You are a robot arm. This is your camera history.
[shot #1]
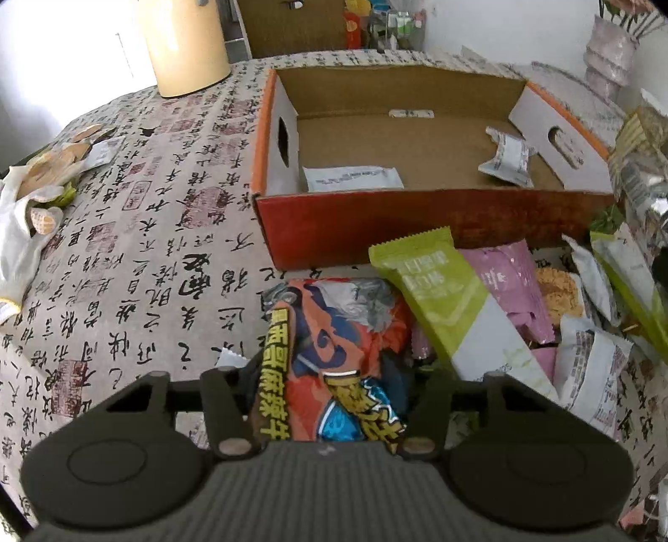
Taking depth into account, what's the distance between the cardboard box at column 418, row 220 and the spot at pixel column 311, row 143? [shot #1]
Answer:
17.7 cm.
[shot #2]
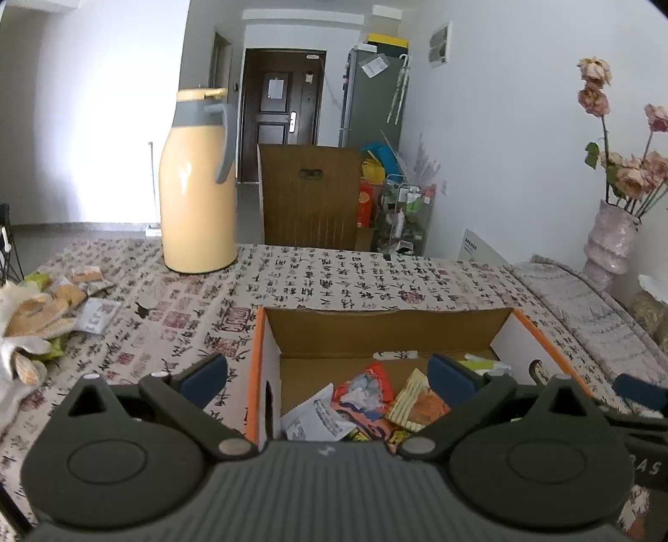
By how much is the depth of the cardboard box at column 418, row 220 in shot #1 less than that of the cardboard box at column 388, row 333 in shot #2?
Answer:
17.1 cm.
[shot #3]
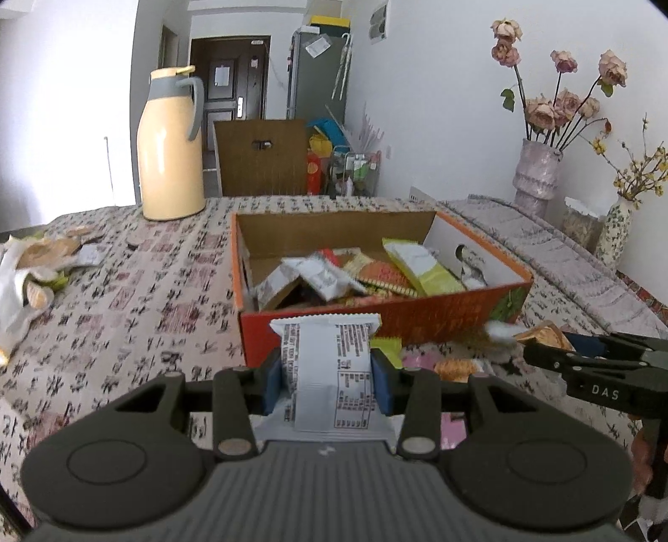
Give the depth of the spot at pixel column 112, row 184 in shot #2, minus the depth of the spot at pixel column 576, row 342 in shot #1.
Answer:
214.9 cm.
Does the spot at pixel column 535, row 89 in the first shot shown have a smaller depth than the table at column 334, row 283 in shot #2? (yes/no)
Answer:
Yes.
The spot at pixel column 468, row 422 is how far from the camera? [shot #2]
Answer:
6.6 cm.
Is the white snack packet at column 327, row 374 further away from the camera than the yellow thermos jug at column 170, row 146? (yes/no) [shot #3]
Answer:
No.
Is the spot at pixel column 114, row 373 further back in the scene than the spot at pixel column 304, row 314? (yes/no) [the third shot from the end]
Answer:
Yes.
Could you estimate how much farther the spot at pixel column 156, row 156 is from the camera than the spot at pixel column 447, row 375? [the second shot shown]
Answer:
213.2 cm.
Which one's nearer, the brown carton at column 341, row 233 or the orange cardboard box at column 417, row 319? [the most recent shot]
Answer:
The orange cardboard box.
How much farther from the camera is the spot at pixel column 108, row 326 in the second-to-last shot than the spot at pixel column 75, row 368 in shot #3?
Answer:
11.9 cm.
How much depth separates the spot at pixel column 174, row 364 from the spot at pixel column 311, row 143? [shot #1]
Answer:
13.0 cm.
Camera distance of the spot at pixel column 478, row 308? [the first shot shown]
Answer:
14.2 cm.
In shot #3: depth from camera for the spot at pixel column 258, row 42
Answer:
359.8 cm.
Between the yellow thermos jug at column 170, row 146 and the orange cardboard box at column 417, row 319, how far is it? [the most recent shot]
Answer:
52.1 cm.
